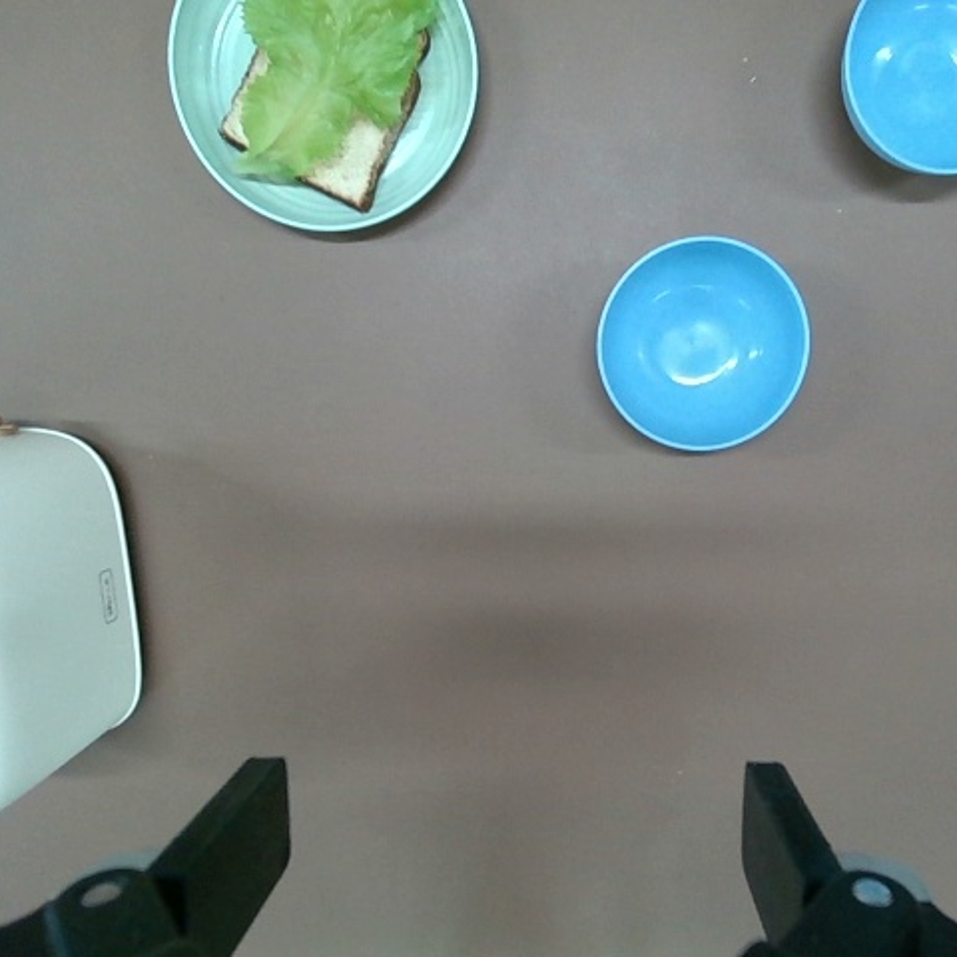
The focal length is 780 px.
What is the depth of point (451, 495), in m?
0.559
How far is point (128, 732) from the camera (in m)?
0.598
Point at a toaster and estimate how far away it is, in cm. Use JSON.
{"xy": [32, 656], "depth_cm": 45.7}
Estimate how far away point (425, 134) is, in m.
0.506
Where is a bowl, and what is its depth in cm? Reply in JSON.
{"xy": [950, 80], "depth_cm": 49.9}
